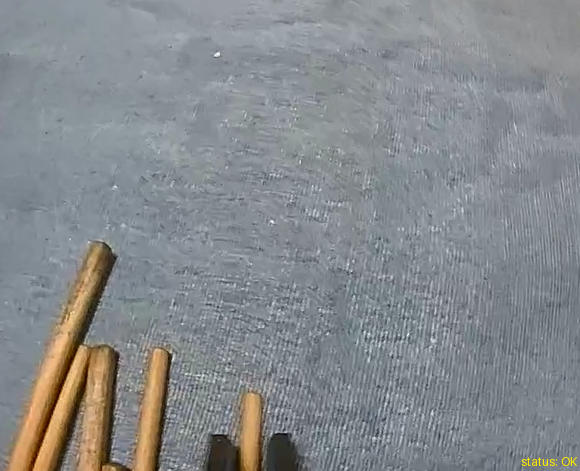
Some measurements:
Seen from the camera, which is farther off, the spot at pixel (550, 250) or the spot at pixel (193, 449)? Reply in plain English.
The spot at pixel (550, 250), I'd say.
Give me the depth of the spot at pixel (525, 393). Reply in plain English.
That's 11.8 cm.
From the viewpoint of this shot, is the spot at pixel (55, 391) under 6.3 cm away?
no
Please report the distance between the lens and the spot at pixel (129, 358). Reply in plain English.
It's roughly 12.6 cm from the lens.
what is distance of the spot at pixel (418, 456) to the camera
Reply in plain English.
It's roughly 11.1 cm from the lens.
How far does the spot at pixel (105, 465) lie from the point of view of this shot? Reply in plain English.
10.8 cm, roughly.
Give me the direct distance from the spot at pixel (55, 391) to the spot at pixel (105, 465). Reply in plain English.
It's about 2.8 cm.
